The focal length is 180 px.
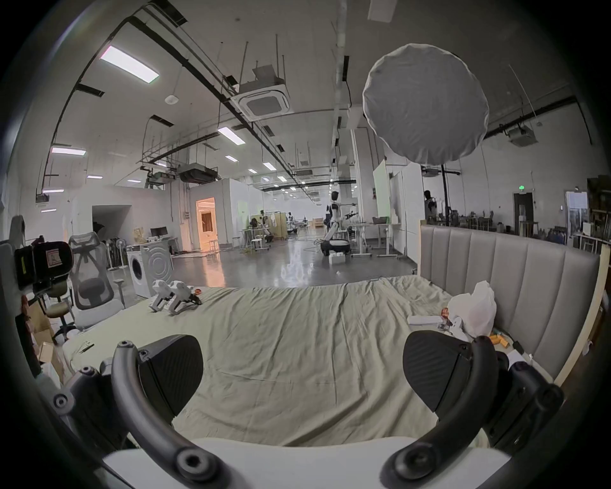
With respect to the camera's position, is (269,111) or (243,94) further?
(269,111)

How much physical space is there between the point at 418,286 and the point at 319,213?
22.643 feet

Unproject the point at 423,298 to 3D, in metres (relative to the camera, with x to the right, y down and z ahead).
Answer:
(0.603, 0.274, 0.776)

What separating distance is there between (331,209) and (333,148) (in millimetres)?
4507

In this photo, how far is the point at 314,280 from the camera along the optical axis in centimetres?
282.9

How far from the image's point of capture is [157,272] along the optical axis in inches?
85.04

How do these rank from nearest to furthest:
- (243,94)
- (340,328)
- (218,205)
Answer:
(340,328)
(243,94)
(218,205)

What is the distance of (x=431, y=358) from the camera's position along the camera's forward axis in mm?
65

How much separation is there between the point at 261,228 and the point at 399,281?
241.57 inches

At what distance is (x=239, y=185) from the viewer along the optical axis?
7361 mm

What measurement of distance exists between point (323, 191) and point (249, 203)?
332.8cm

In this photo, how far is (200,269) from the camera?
410.7cm

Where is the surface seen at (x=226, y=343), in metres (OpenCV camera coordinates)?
(-0.308, 0.385, 0.596)

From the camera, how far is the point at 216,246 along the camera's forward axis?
710.6cm

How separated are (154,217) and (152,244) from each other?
565.5 centimetres

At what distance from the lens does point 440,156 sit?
2.971 feet

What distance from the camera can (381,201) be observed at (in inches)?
159.25

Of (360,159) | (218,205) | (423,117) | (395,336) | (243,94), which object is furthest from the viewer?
(218,205)

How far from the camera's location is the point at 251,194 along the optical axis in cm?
772.8

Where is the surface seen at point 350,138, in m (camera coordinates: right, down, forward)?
(1.785, -4.267, 6.332)

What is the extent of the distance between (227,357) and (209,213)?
25.951ft

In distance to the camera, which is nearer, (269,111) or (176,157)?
(269,111)

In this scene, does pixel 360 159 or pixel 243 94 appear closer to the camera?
pixel 243 94
